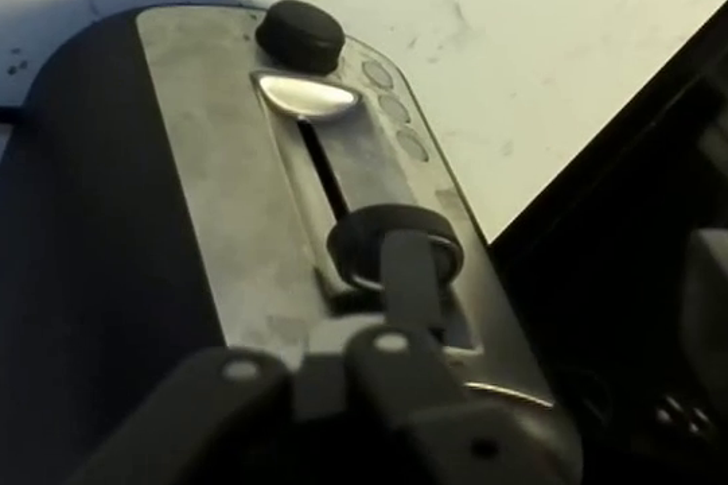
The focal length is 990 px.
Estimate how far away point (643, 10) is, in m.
0.420
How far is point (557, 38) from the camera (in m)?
0.415
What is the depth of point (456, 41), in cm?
40.0
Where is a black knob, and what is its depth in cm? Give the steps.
Location: (298, 35)
Endpoints: (266, 17), (338, 59)
Apparent span = √((338 - 266)² + (59 - 17)²) = 83 px
Physical span ≈ 2.7 cm
Depth = focal length × physical span / apparent span = 990 × 2.7 / 83 = 32.2 cm
